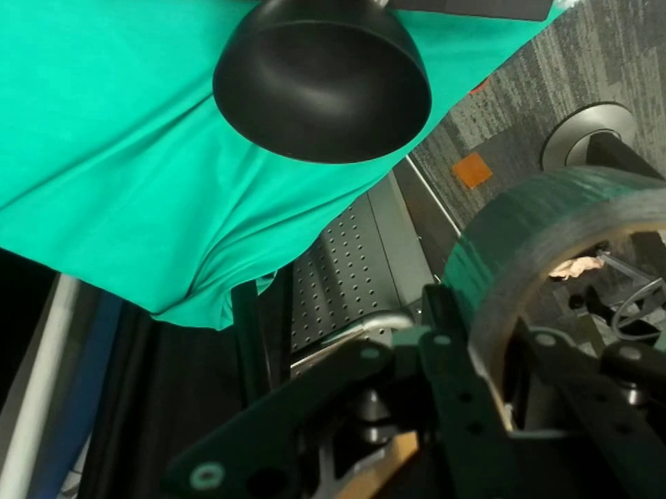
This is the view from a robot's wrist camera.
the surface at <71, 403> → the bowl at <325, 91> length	677 millimetres.
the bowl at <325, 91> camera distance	441 millimetres.
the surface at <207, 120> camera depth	462 millimetres.
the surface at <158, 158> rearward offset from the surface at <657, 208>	362 millimetres.
